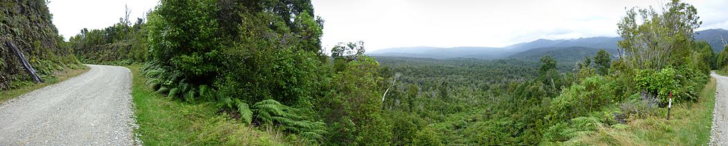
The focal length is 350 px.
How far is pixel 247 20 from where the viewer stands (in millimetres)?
11688

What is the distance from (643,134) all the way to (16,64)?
21877mm

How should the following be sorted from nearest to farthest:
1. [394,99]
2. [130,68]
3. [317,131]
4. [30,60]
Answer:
[317,131] → [30,60] → [130,68] → [394,99]

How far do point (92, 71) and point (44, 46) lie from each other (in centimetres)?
296

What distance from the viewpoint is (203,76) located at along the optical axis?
39.6 feet

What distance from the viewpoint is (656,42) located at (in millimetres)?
19516

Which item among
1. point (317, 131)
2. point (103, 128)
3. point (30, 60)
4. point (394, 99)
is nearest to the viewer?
point (103, 128)

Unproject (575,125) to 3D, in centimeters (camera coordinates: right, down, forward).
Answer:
(834, 206, 1372)

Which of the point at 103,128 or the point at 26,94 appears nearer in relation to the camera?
the point at 103,128

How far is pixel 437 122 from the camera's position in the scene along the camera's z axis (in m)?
65.1

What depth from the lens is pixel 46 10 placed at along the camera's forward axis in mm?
23297

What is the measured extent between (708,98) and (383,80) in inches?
830

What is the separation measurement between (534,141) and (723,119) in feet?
95.1

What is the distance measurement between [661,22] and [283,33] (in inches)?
822

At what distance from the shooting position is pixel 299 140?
9.38 m

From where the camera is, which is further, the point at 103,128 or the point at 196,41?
the point at 196,41

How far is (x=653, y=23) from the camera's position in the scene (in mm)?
19266

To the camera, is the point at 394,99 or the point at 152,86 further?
the point at 394,99

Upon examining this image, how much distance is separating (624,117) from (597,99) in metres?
4.26

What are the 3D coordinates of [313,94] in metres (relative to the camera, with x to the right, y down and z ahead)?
(-2.01, 0.87, 13.91)

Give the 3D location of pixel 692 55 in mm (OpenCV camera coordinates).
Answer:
(22388, -1158, 23750)

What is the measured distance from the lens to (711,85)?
21.0m

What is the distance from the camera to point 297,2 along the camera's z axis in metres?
23.5
